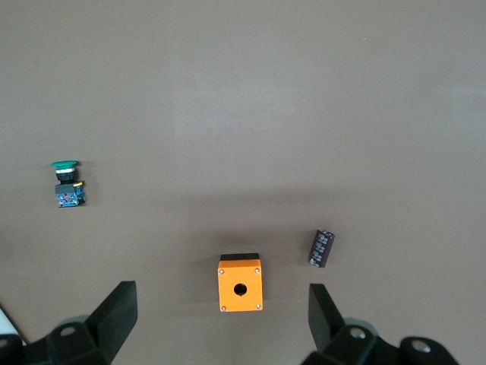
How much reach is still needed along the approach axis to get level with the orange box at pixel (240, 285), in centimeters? 31.9 cm
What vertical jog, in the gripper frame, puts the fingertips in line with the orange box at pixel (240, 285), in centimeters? 15.1 cm down
